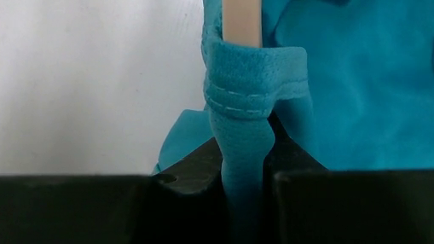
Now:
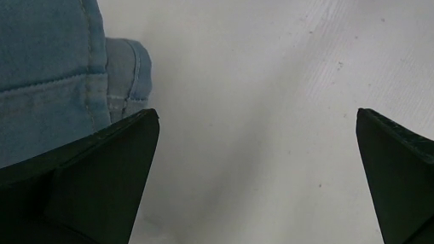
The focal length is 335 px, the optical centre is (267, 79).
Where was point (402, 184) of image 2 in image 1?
on the gripper
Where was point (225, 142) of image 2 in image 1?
hidden
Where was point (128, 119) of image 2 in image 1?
on the gripper
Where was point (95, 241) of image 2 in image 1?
on the gripper
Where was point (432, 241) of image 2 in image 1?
on the gripper
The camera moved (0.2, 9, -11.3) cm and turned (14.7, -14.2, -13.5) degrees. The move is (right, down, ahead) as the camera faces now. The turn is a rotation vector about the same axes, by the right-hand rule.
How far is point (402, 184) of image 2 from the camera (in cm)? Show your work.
Match in image 1: it moves with the camera, so can't triangulate
Estimated depth ~ 9.9 cm
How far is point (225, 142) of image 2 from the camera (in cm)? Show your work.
Match in image 1: hidden, so can't triangulate
Estimated depth ~ 39.9 cm
